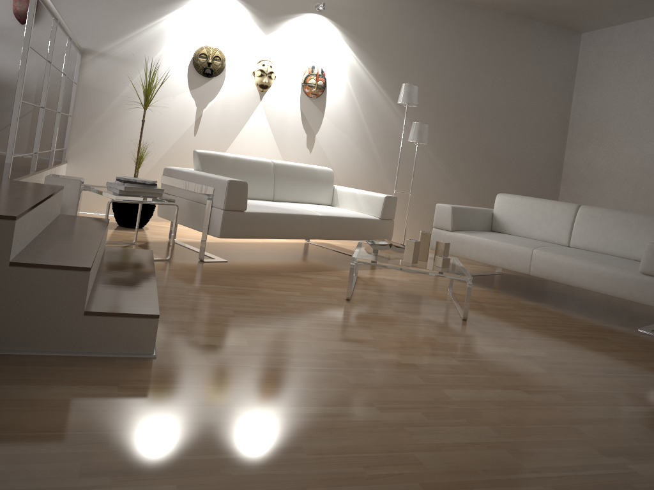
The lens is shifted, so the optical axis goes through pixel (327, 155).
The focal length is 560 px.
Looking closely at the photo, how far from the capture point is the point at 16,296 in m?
1.85

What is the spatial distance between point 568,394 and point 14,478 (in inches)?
76.5

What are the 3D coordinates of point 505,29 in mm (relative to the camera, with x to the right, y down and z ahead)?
(2076, -1466, 6505)

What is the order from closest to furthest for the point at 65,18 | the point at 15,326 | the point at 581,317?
the point at 15,326 < the point at 581,317 < the point at 65,18

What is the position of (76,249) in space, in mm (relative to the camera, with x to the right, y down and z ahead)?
(-976, 365, 2178)

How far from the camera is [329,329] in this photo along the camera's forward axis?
263cm

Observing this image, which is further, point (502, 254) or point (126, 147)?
point (126, 147)

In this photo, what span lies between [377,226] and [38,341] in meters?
3.15

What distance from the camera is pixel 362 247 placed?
3.73 meters

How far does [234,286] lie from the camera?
3.19 metres

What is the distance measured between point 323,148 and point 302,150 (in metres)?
0.23

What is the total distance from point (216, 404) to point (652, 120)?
5.56 metres

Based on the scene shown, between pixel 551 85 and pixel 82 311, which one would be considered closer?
pixel 82 311

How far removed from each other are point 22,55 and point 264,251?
7.58 ft

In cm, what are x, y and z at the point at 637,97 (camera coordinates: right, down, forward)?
(330, -61, 594)

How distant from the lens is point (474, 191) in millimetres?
6446

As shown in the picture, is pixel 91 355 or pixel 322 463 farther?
pixel 91 355

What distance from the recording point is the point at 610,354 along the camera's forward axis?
115 inches

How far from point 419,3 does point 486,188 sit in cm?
225

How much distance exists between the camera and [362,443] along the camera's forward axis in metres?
1.59

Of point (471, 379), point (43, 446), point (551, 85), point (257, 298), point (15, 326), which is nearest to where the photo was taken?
point (43, 446)

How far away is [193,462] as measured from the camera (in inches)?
53.8

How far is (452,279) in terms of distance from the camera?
3949 millimetres
